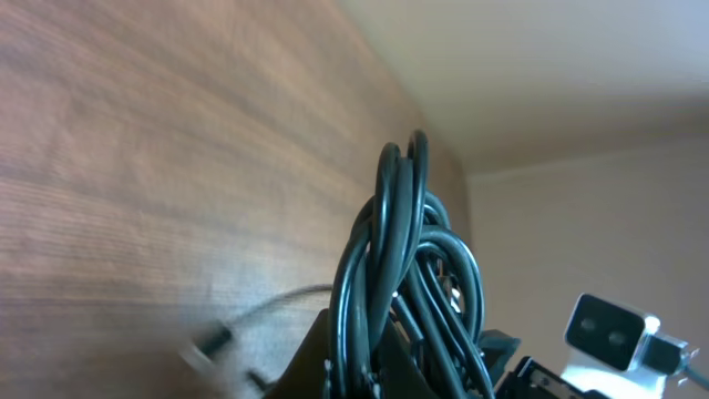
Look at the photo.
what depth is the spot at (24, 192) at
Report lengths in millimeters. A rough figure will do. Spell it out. one hundred sixty-six millimetres
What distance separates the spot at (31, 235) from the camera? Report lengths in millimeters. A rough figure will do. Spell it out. one hundred sixty-five millimetres
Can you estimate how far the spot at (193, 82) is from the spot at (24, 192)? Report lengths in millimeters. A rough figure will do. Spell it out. one hundred twenty-eight millimetres
